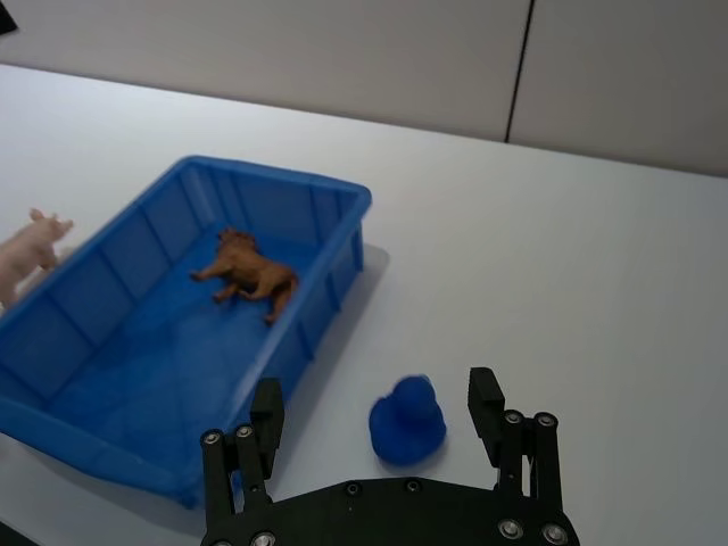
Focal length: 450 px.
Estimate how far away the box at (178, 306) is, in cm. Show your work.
Physical size: about 18.3 cm
Endpoints: (76, 250), (301, 375)
Size in the image = sqrt((301 - 76)^2 + (375 - 250)^2) = 257 px
Depth = focal length * physical size / size in the image = 450 * 18.3 / 257 = 32.0 cm
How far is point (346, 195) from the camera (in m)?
0.347
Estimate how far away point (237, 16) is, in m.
0.544
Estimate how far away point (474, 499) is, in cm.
10.8
